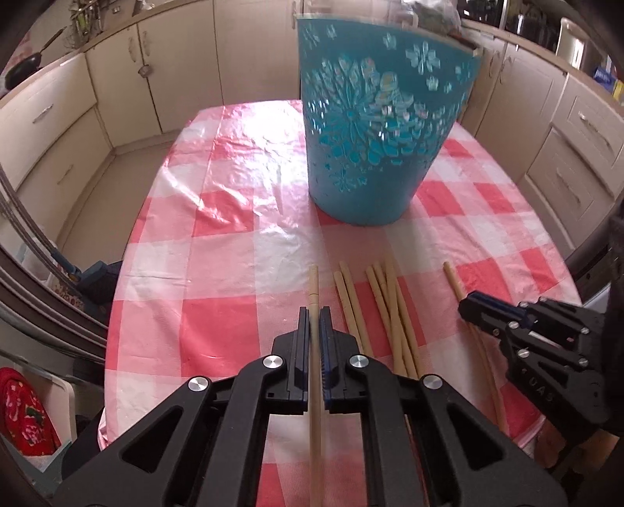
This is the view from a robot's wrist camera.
Give me the range from the camera to the surface at column 280, row 293. Measure in metres. A rough figure will do. Format: JSON Answer: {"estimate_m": 0.16}
Quick check: how far is the surface at column 193, row 348 from the surface at column 503, row 171 (metres)? A rough figure will do. Format: JSON Answer: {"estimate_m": 0.47}
Depth estimate for the surface at column 193, row 348, please. Measure in metres. A rough figure will do. Format: JSON Answer: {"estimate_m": 0.13}
please estimate depth for the surface at column 484, row 210
Measure in metres. A rough figure will do. Format: JSON Answer: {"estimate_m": 0.23}
From the camera's point of view, is the surface at column 360, row 174 more than 0.3 meters away? Format: JSON Answer: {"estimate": false}
Which one's further back, the surface at column 503, row 171 or the surface at column 212, row 61? Format: JSON Answer: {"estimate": "surface at column 212, row 61"}
Guess how far the surface at column 474, row 89 is from the lens. Measure in metres. A rough figure will do. Format: JSON Answer: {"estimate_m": 0.69}
